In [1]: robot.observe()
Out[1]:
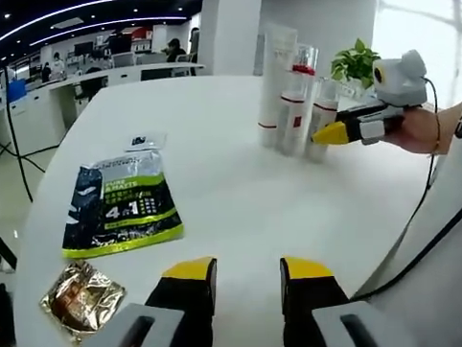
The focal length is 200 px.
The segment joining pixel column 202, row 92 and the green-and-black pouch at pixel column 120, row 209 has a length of 0.55 m.
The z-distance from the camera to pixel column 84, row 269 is 0.11 m.
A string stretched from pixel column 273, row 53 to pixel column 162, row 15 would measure 5.84 m.
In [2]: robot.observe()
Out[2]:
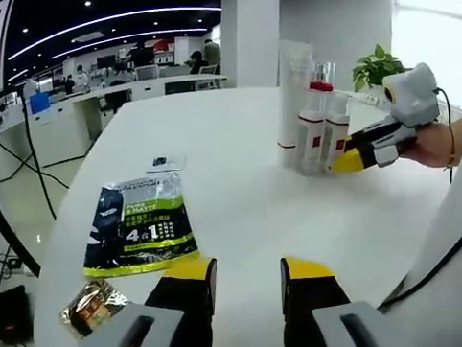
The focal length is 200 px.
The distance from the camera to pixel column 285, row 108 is 0.26 m.
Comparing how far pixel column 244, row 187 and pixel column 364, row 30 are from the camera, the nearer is pixel column 244, row 187.
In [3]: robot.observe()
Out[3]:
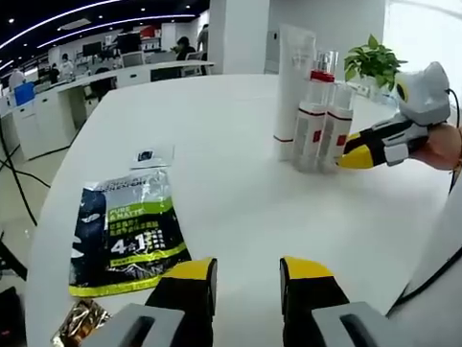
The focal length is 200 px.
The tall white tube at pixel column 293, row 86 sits 0.22 m from the camera.
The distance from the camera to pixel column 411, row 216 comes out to 0.18 m.
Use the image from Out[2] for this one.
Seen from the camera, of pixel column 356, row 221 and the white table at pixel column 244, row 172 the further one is the white table at pixel column 244, row 172.
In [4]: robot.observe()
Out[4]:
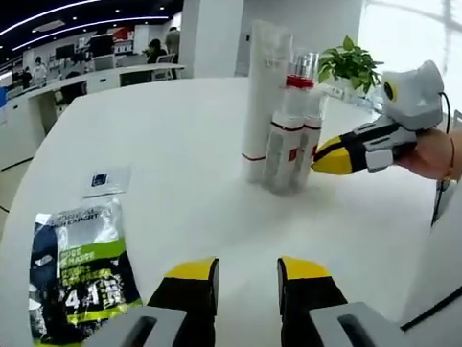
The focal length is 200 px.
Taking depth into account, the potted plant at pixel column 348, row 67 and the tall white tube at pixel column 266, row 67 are 1.01 m apart.
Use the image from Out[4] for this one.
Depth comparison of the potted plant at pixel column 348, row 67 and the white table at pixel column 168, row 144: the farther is the potted plant.
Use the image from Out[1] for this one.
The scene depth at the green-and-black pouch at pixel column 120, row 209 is 0.17 m.
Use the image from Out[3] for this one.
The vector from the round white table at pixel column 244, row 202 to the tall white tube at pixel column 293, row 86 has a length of 0.15 m.
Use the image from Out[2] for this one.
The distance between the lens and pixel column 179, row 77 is 2.56 m.
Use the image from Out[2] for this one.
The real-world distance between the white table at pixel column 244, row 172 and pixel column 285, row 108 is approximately 0.11 m.
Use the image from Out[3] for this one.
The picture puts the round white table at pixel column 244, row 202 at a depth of 0.21 m.
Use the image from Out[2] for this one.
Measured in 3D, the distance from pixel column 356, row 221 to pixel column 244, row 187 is 0.14 m.
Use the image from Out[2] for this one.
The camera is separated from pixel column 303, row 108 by 0.25 m.
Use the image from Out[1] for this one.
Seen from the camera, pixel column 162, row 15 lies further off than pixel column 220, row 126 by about 3.62 m.
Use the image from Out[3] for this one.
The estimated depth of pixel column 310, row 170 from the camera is 0.26 m.
